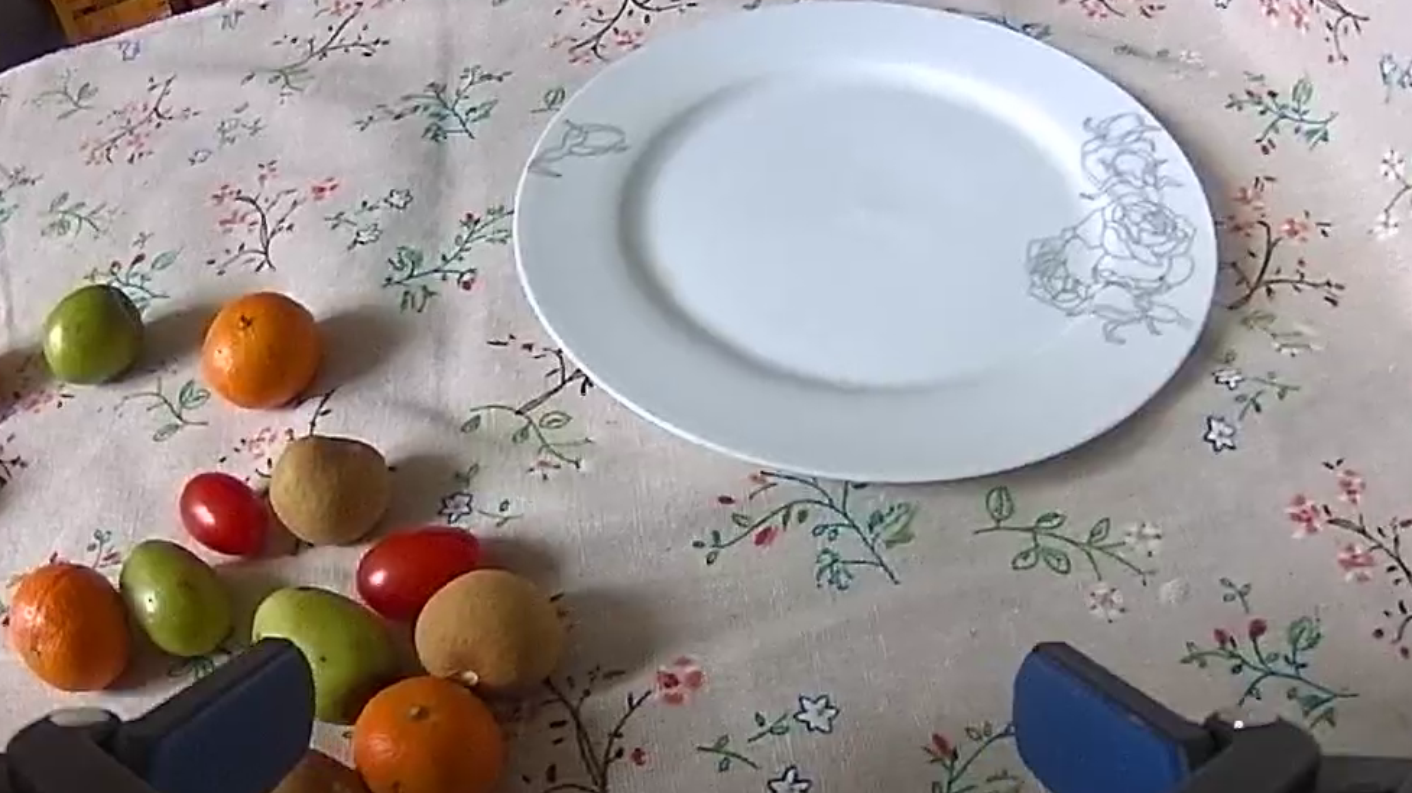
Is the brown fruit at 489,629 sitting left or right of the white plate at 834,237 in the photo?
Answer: left
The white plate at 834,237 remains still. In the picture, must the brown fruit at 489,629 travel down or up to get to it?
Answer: up
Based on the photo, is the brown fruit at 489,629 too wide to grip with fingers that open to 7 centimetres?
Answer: no
